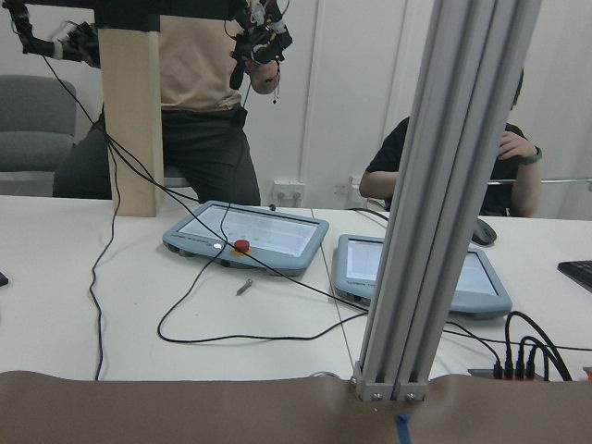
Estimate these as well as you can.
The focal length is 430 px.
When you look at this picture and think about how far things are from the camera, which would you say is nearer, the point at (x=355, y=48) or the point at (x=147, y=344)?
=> the point at (x=147, y=344)
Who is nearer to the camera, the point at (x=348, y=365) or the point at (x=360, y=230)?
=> the point at (x=348, y=365)
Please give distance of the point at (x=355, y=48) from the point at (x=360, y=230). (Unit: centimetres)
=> 144.0 cm
